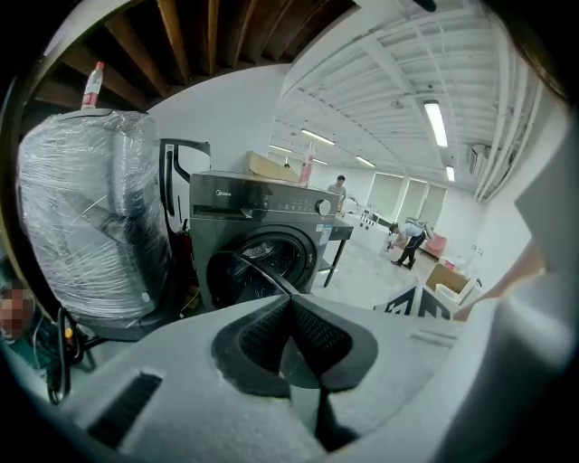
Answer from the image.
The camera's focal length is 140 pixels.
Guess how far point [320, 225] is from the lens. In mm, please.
That's 595 millimeters.
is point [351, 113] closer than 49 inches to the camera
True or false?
false
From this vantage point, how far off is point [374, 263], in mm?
About 2476 millimeters.
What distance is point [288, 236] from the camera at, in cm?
It's roughly 54.9 centimeters from the lens.
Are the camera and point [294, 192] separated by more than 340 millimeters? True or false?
true
